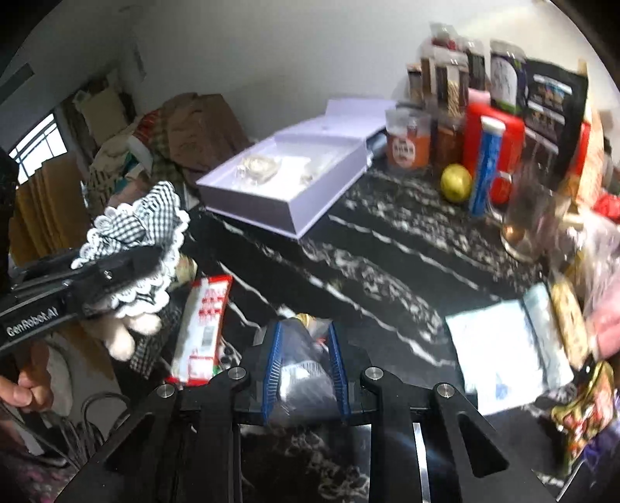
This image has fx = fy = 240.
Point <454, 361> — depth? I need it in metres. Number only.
0.170

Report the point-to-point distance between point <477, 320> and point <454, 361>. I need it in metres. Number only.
0.049

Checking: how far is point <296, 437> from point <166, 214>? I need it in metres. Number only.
0.195

